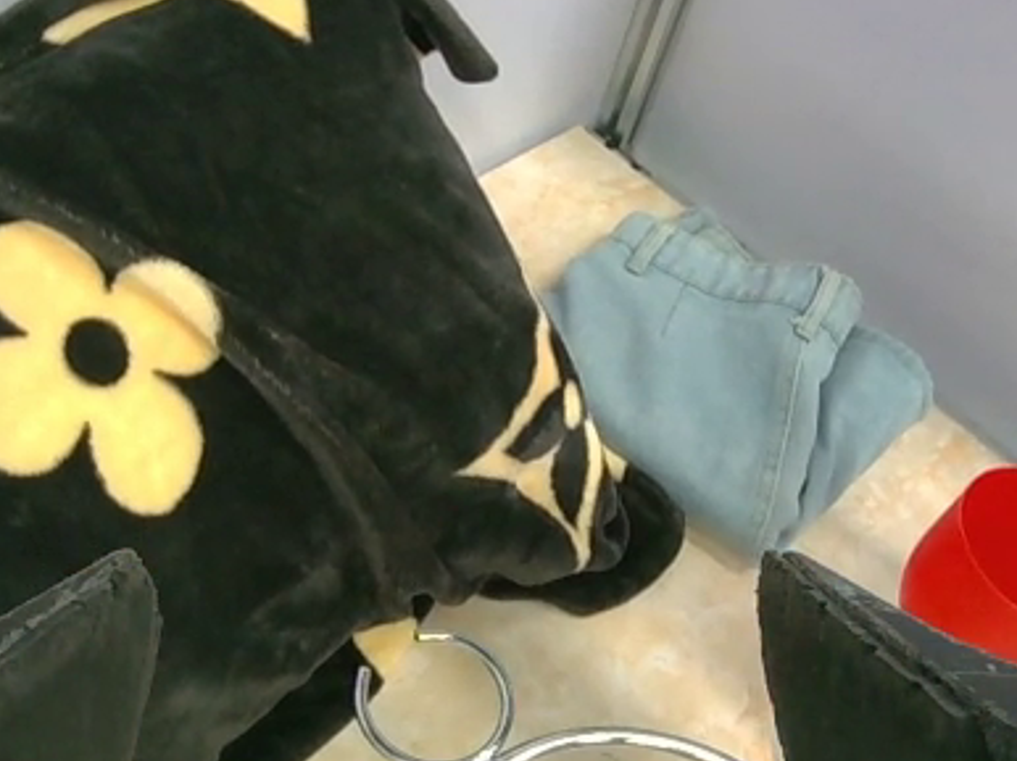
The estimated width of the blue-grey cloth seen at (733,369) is 228 mm.
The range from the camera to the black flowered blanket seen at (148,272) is 365 mm.
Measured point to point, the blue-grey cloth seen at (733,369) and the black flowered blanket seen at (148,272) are 419 mm apart.
